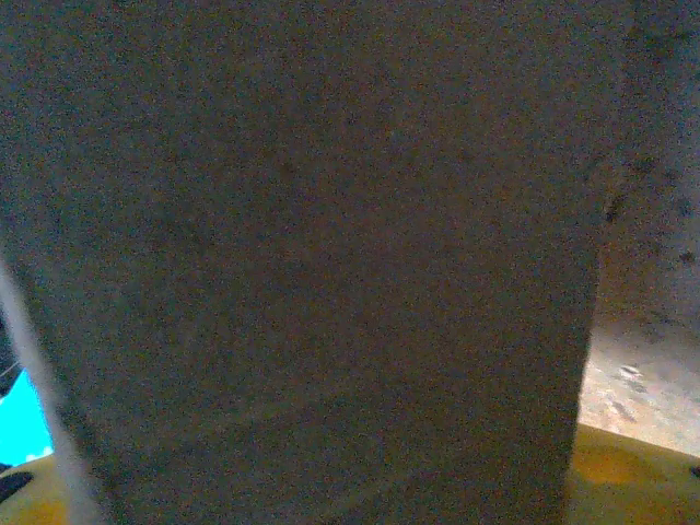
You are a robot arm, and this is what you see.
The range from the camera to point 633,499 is 5.8 centimetres.
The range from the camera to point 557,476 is 6.2 centimetres.
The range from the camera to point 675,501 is 5.7 centimetres.
